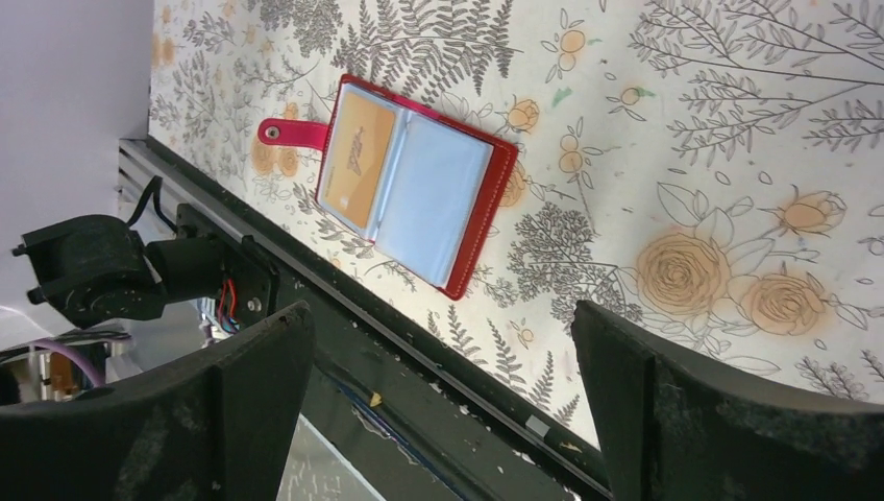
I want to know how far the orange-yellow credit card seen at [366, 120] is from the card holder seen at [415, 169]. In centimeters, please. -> Straight line: 5.6 centimeters.
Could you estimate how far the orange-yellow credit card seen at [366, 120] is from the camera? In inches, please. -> Somewhere near 12.3 inches.
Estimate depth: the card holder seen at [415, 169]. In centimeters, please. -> It's roughly 29.0 centimeters from the lens.
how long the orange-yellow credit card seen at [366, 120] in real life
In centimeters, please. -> I'd put the orange-yellow credit card seen at [366, 120] at 8.6 centimeters.
